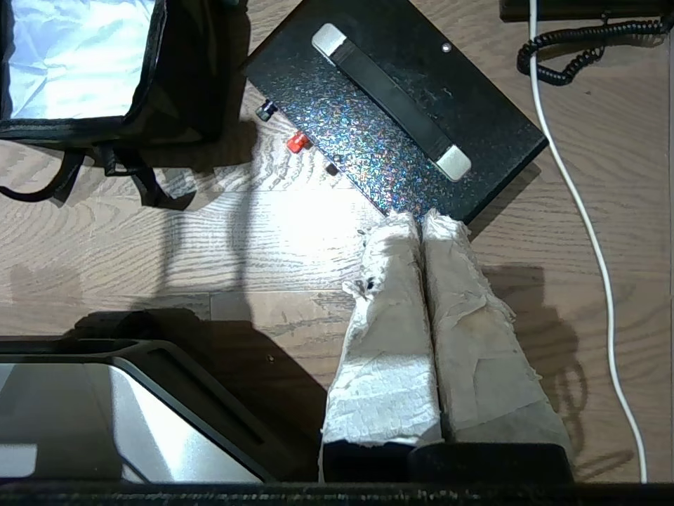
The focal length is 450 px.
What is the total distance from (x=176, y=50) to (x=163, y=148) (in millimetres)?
169

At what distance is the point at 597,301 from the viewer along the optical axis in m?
0.570

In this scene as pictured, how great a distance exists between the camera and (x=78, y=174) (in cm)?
64.7

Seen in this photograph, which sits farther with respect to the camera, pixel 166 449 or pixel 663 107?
pixel 663 107

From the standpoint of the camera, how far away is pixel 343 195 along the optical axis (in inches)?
23.99

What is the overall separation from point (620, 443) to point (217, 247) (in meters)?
0.615

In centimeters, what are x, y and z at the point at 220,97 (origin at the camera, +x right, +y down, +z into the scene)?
(-15.0, -20.1, 60.1)

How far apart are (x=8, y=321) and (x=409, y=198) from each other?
60.1cm

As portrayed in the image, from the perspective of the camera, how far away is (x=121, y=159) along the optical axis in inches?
22.06

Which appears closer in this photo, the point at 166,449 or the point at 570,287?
the point at 166,449

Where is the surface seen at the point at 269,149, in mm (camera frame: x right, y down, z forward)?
(-89, -138, 614)

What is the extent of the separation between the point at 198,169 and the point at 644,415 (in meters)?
0.695

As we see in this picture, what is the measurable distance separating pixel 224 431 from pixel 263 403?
26.1 cm

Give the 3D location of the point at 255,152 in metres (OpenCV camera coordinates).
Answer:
(-0.108, -0.134, 0.616)

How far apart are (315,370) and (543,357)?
0.311 meters

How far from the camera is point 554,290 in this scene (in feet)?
1.893

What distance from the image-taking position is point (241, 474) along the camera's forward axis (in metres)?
0.375

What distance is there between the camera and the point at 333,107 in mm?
454

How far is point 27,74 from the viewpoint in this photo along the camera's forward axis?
0.659 metres

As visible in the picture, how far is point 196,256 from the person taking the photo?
0.637 metres

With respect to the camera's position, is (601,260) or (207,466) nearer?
(207,466)
